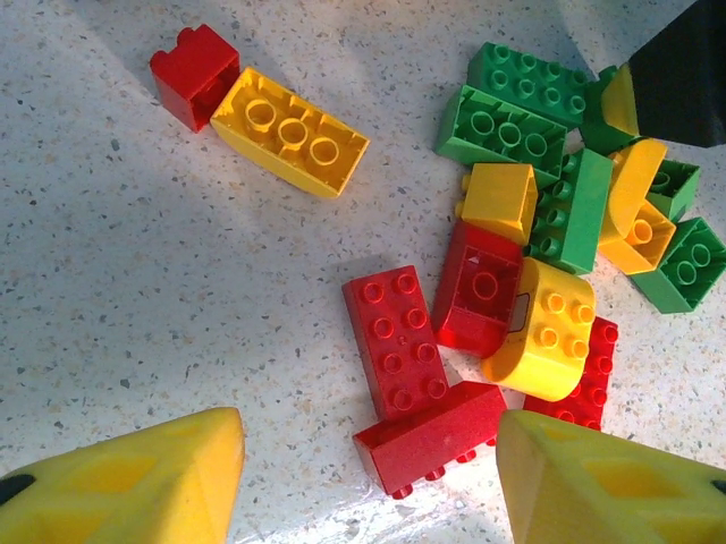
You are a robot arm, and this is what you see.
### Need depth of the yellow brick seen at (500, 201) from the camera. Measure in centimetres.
Roughly 21.5 cm

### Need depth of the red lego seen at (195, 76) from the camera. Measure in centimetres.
Roughly 18.0 cm

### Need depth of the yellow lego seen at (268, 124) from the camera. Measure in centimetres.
Roughly 19.6 cm

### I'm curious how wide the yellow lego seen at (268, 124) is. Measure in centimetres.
Roughly 3.5 cm

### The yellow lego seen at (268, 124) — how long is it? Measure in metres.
Roughly 0.064 m

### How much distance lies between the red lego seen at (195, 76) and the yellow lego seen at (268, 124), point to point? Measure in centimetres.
Roughly 3.4 cm

